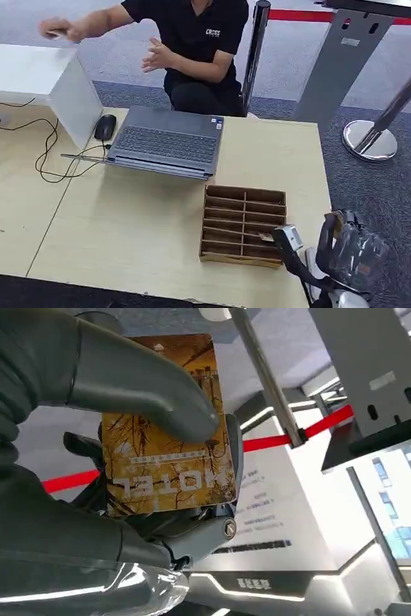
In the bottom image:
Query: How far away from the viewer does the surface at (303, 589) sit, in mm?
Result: 3227 millimeters
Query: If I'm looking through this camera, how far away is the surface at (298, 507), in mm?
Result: 3085 millimeters
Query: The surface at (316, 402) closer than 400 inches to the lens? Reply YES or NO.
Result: YES
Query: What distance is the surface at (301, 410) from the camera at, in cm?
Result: 349.1 centimeters
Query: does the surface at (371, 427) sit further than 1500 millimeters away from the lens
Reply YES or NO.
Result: NO
